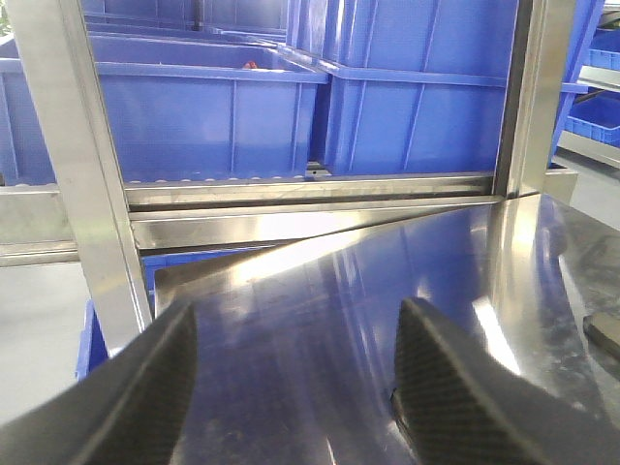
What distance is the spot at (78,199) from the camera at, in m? 0.546 metres
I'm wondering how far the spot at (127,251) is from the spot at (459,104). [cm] 55.4 centimetres
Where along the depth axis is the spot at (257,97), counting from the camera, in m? 0.715 metres
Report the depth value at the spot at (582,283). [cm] 54.6 centimetres
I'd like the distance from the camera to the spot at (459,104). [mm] 779 millimetres
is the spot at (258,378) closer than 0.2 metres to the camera No
